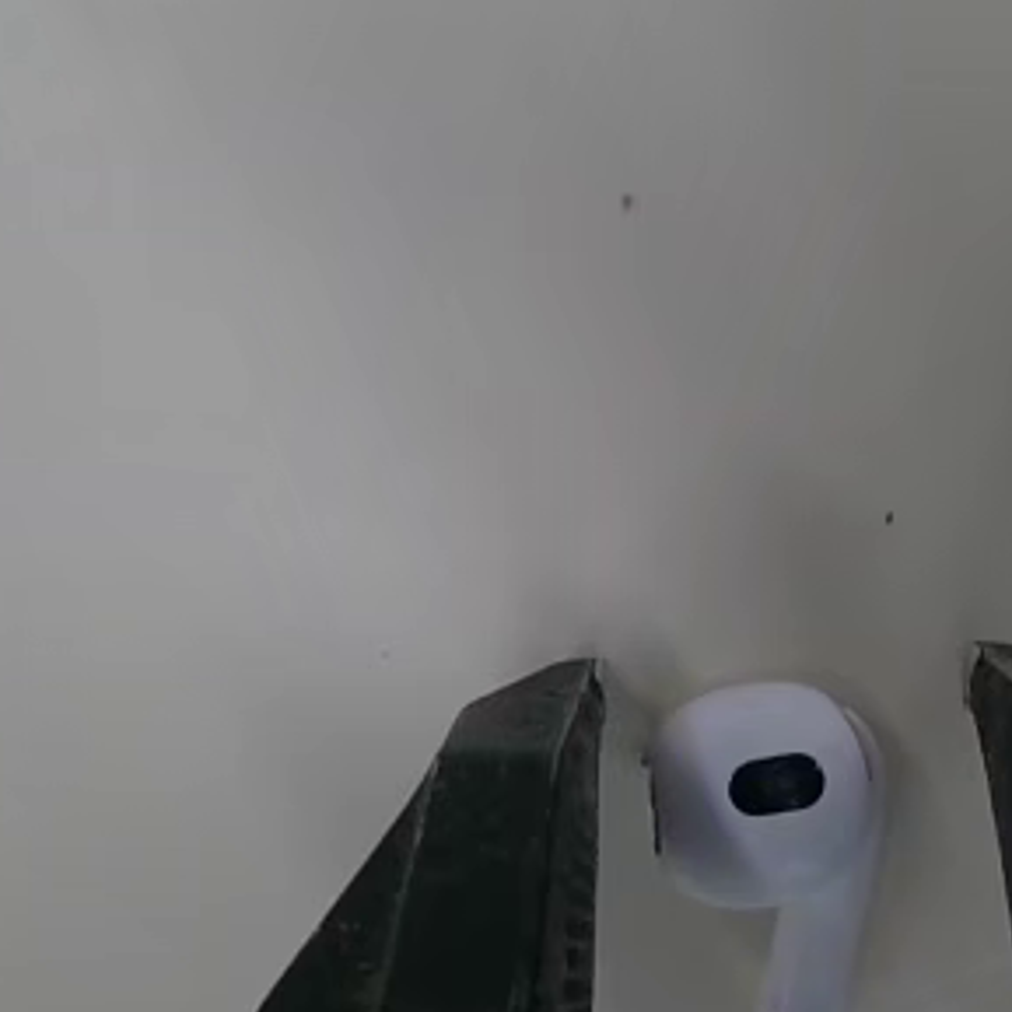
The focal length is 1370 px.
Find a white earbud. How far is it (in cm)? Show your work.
Position in the image: (765, 768)
Edges: (681, 889), (873, 871)
Size in pixels = sqrt((873 - 681)**2 + (889 - 871)**2) = 193 px
Real size ~ 1.4 cm
Depth = focal length * real size / size in pixels = 1370 * 1.4 / 193 = 9.9 cm
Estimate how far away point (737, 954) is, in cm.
10.4
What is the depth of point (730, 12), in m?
0.093
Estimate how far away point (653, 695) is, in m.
0.106
